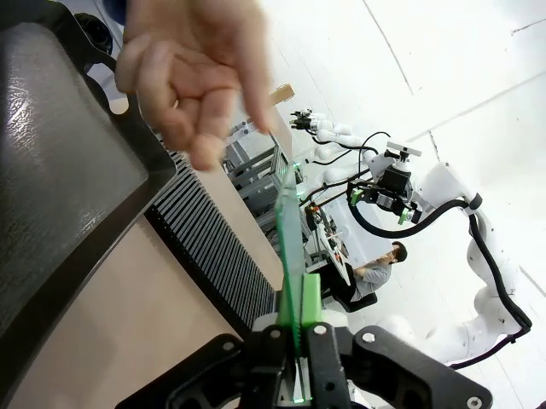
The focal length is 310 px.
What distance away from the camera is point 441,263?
3.58 m

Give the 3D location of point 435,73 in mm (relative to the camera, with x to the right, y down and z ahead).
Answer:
(2202, -1838, 3524)

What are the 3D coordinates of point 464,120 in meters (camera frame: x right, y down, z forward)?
(2.764, -1.279, 3.757)

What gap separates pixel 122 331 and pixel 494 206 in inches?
186.83

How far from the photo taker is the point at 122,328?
0.28m

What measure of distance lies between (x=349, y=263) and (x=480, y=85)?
3.34m

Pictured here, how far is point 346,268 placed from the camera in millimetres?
2785

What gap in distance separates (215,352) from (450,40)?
15.178 feet

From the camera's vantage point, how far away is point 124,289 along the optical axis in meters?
0.31

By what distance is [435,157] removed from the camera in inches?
158.37

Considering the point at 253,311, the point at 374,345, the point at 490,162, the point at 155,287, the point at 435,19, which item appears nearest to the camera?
the point at 374,345

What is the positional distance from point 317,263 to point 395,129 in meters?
2.34

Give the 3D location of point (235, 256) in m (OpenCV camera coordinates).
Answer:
(-0.071, 0.091, 0.581)

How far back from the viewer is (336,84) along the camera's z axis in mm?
3694

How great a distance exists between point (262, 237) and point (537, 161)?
17.434 feet

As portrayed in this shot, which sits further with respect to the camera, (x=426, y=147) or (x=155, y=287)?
(x=426, y=147)

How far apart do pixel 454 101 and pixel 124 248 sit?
457.7 centimetres

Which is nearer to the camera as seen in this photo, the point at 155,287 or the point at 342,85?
the point at 155,287

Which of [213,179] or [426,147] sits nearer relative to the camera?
[213,179]

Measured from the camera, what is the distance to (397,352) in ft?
0.30

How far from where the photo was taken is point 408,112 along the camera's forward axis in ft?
12.47

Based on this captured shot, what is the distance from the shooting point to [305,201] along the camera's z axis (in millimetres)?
2337

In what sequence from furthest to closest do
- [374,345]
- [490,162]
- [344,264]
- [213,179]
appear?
[490,162]
[344,264]
[213,179]
[374,345]
